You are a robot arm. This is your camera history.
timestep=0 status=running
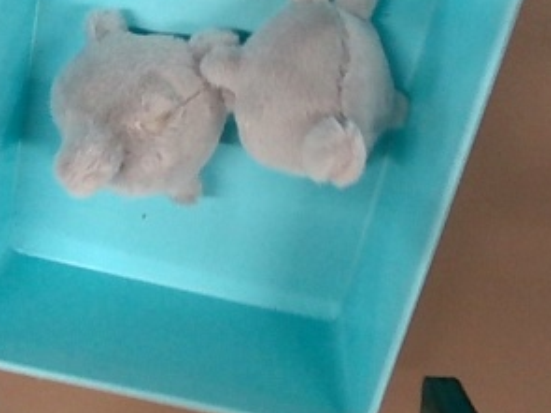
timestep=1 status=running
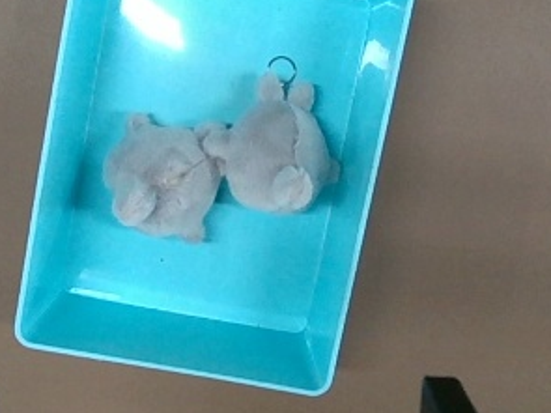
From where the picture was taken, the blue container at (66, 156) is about 22.5 inches away.
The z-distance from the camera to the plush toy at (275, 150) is 21.8 inches.
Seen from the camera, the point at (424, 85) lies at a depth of 24.6 inches.
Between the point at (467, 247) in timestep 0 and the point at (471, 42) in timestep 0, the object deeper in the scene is the point at (467, 247) in timestep 0.
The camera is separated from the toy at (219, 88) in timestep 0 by 15.1 inches.
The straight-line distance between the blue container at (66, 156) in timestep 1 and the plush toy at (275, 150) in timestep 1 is 6.6 inches.
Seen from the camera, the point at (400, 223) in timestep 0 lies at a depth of 15.6 inches.
